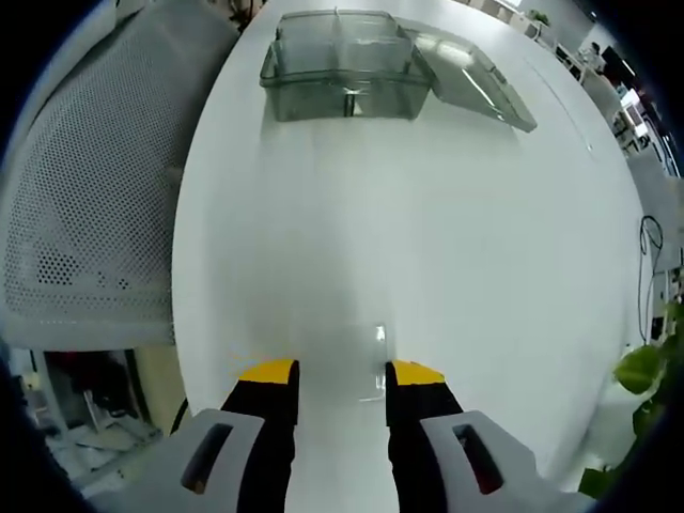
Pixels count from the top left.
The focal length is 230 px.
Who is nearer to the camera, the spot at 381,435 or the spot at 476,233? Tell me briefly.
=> The spot at 381,435.
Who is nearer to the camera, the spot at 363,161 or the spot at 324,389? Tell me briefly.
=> The spot at 324,389.
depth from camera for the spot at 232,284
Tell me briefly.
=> It's 0.125 m away.
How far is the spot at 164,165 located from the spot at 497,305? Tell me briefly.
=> I'd say 0.280 m.
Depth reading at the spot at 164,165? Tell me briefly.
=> 0.134 m, roughly.
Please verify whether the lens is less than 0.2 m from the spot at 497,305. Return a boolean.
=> true
